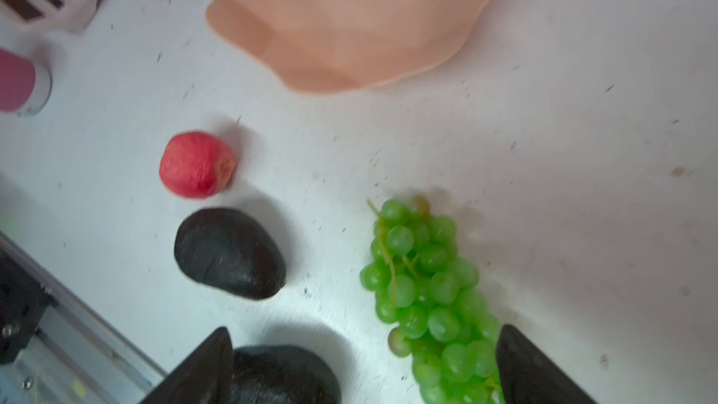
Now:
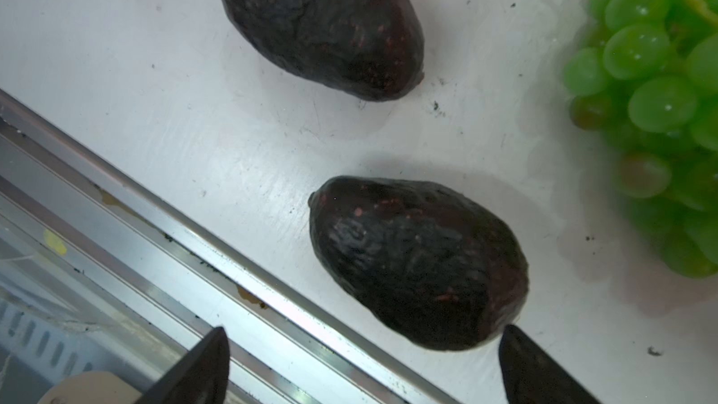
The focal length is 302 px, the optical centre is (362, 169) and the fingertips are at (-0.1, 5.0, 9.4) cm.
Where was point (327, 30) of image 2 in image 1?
[219, 278]
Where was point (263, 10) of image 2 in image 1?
[189, 270]
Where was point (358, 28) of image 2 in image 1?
[233, 276]
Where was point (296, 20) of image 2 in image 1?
[205, 274]
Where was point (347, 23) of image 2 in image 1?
[228, 274]
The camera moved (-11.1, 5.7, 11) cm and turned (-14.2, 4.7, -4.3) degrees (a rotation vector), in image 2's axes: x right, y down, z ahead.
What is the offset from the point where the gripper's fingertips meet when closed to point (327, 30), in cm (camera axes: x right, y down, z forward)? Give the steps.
Match in image 1: (219, 278)
Lens distortion: small, but non-square pixels can throw off triangulation
Depth: about 10.9 cm
Right of the camera: about -1.3 cm
Down from the camera: about -4.7 cm
Offset = (right, down, depth) - fingertips = (-1.3, -4.7, 10.9) - (-0.1, 5.0, 9.4) = (-1.2, -9.7, 1.5) cm
Would closing now pinch that exact spot? no
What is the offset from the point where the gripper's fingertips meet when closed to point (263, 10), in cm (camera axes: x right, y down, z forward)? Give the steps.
Match in image 1: (189, 270)
Lens distortion: small, but non-square pixels can throw off triangulation
Depth: about 10.9 cm
Right of the camera: about -3.5 cm
Down from the camera: about -5.4 cm
Offset = (right, down, depth) - fingertips = (-3.5, -5.4, 10.9) - (-0.1, 5.0, 9.4) = (-3.4, -10.4, 1.5) cm
Would closing now pinch that exact spot? no
